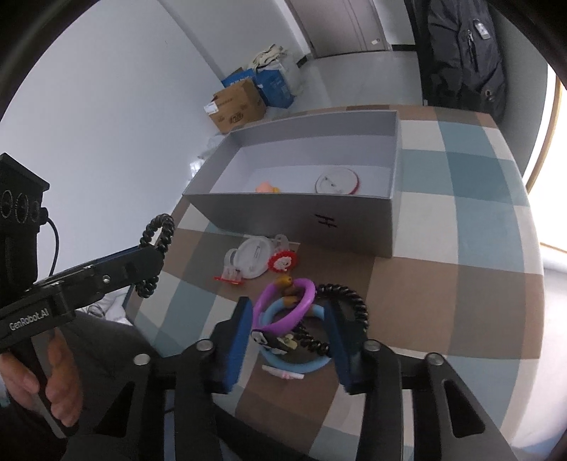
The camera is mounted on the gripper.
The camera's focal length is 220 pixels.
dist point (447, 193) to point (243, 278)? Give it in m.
0.194 m

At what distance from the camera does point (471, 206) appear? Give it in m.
0.131 m

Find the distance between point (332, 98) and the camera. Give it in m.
1.114 m

